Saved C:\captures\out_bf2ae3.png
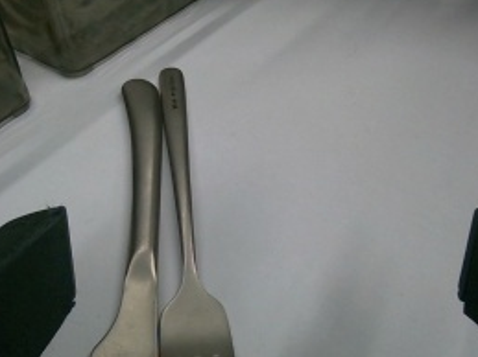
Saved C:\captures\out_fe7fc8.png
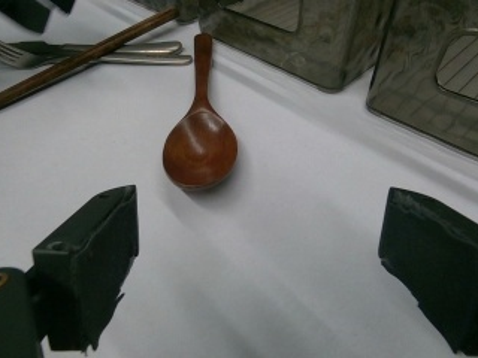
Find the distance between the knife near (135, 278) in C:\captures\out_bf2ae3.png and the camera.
Approx. 14.1 cm.
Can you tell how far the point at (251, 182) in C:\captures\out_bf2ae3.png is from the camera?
Approx. 17.8 cm.
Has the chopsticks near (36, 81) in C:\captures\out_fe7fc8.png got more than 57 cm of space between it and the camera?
No.
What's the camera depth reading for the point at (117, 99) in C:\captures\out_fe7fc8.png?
Approx. 23.3 cm.
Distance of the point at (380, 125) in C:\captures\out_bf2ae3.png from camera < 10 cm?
No.
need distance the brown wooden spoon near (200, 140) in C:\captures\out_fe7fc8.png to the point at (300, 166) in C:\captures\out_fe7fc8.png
Approx. 5.7 cm.
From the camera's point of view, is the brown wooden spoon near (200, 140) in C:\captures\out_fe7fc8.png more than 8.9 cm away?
Yes.
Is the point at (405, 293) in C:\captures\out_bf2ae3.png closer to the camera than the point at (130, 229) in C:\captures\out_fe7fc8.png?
No.
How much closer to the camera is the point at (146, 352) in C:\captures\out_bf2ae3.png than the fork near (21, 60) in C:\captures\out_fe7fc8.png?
14.9 cm.
